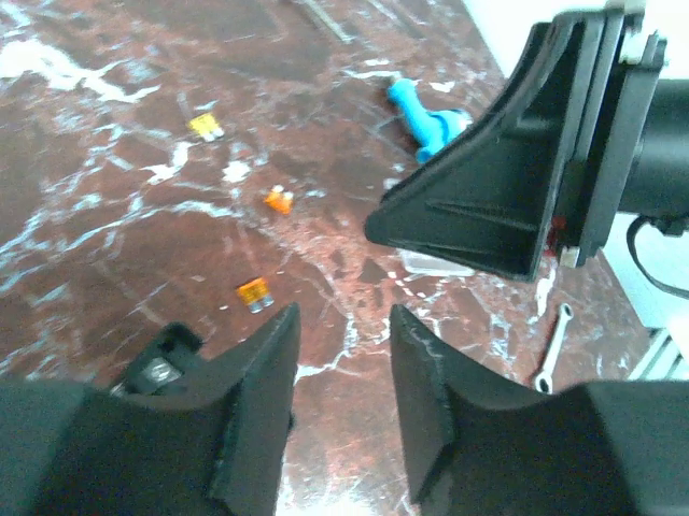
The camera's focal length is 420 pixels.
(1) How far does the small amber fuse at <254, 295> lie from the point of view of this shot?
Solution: approx. 27.2 cm
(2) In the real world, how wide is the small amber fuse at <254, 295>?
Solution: approx. 1.8 cm
